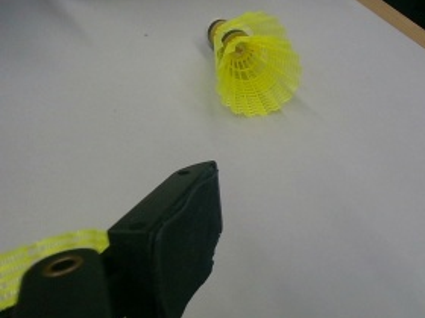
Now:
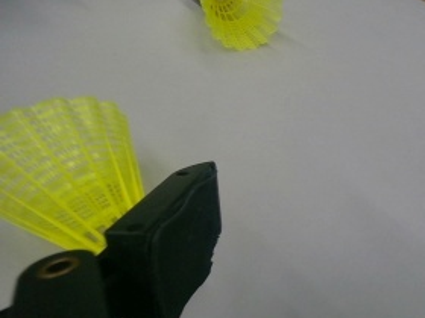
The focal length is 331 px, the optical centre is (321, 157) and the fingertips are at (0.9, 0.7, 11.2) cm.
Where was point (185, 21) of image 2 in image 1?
[197, 72]
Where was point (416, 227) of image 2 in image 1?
out of view
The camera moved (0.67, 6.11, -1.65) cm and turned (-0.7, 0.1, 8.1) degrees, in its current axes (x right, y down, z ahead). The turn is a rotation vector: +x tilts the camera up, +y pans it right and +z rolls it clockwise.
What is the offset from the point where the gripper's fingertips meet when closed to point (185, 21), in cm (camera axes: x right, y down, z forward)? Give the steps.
Match in image 1: (197, 72)
Lens distortion: small
With the camera's turn undone = (197, 72) rotated by (0.7, -0.1, -8.1) degrees = (185, 86)
Shift in y = 86 - 21 = 65 px
Pixels from centre = 86 - 157 = -71 px
Depth = (focal length * move down - pixels from centre * move ahead) / shift = (331 * 6.11 - (-71) * (-1.65)) / 65 = (2022.41 - 117.15) / 65 = 1905.26 / 65 = 29.3 cm
Right of the camera = (x - centre x) * depth / focal length = (185 - 321) * 29.3 / 331 = -12.0 cm
Down from the camera = (y - centre y) * depth / focal length = (21 - 157) * 29.3 / 331 = -12.0 cm
From the fingertips = (right, down, depth) - fingertips = (-12.0, -12.0, 29.3) - (0.9, 0.7, 11.2) = (-12.9, -12.7, 18.1) cm
Between the fingers? no
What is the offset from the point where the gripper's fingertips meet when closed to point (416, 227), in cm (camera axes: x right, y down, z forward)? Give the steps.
Match in image 1: out of view, so can't triangulate
Depth ≈ 18.5 cm
Right of the camera = (x - centre x) * depth / focal length = (416 - 321) * 18.5 / 331 = 5.3 cm
Down from the camera = (y - centre y) * depth / focal length = (227 - 157) * 18.5 / 331 = 3.9 cm
From the fingertips = (right, down, depth) - fingertips = (5.3, 3.9, 18.5) - (0.9, 0.7, 11.2) = (4.4, 3.2, 7.3) cm
Between the fingers? no
